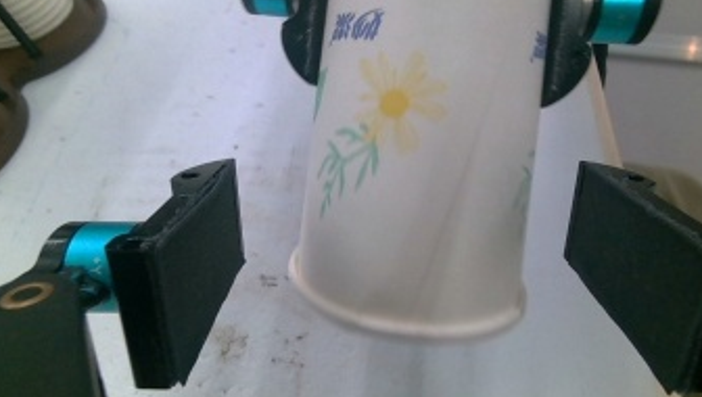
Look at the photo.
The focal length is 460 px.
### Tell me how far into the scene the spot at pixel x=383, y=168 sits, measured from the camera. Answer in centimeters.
10.0 centimeters

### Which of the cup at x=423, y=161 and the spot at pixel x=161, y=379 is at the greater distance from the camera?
the cup at x=423, y=161

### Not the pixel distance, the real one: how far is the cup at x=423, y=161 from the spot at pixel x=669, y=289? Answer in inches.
2.0 inches

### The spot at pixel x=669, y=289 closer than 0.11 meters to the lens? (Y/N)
Y

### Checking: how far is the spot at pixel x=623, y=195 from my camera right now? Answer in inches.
3.4 inches

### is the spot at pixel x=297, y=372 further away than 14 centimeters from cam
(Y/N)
Y

